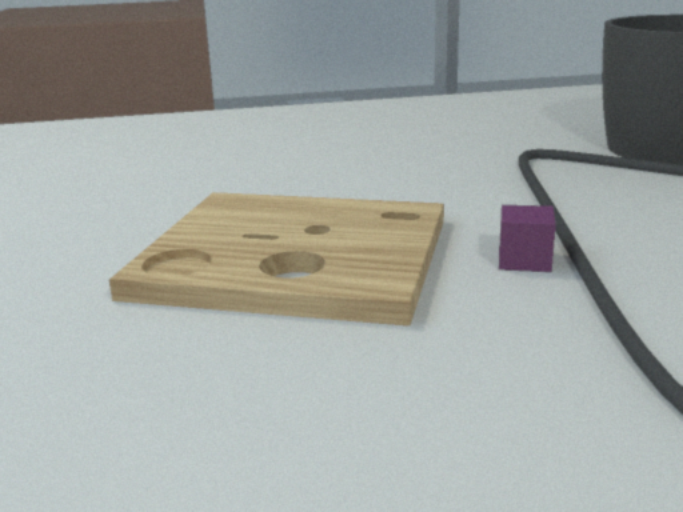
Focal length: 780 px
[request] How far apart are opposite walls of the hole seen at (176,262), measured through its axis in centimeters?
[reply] Approximately 3.2 cm
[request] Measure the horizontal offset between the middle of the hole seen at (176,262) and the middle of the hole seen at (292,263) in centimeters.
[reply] Approximately 5.3 cm
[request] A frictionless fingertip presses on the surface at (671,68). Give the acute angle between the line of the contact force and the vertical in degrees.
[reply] Approximately 87 deg
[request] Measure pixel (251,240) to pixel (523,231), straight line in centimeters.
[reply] Approximately 12.8 cm
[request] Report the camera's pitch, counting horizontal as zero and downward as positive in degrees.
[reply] Approximately 23 deg
